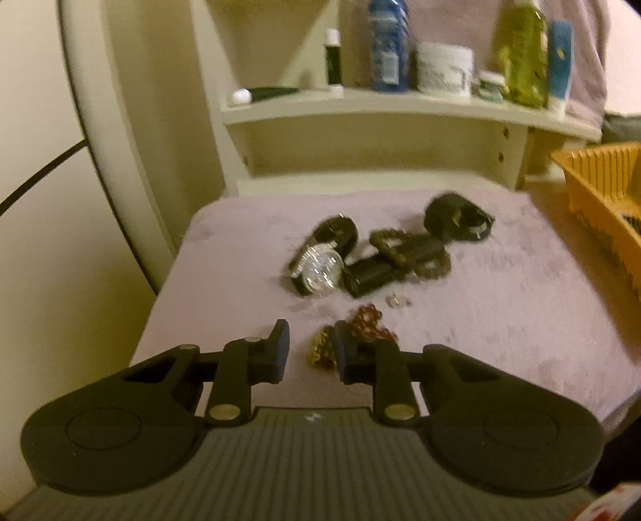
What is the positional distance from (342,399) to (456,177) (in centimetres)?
28.5

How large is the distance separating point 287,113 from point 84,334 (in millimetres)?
348

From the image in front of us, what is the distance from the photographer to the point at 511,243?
0.694 feet

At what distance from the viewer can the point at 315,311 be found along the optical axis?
0.179m

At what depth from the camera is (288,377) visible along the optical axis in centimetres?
14.6

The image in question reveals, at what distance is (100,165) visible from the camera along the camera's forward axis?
312 mm

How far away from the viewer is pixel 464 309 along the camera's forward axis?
169 mm

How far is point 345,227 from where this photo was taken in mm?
214

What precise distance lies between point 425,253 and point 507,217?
0.413 feet

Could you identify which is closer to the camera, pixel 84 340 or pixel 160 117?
pixel 84 340

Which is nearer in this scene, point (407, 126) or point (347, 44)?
point (347, 44)

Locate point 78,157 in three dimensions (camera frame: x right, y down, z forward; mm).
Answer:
(-290, -119, 271)

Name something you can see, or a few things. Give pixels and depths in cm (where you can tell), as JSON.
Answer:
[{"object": "dark bead bracelet", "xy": [405, 249]}, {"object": "tray", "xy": [601, 192]}, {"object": "sparkly silver watch", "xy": [321, 271], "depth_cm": 18.4}, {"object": "lilac cloth", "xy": [521, 305], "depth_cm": 16.4}, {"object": "cream shelf", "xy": [361, 108], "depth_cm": 24.2}, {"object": "black cable", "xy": [40, 176]}]

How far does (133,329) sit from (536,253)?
0.518 m

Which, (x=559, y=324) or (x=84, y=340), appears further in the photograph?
(x=84, y=340)

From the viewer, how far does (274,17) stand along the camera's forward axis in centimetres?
25.0

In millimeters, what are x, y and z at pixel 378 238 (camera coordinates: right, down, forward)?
(43, -10, 194)

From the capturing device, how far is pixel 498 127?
0.296m
